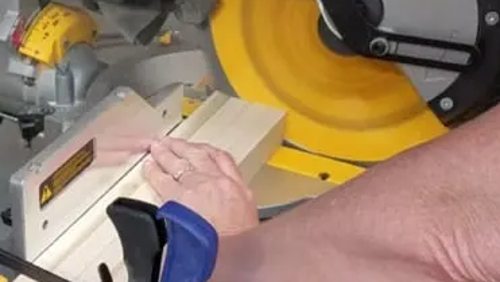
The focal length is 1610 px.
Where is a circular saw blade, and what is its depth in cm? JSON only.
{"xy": [316, 76], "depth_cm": 169.4}
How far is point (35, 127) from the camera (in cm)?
164.6
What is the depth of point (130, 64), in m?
1.67
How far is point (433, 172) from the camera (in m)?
1.23
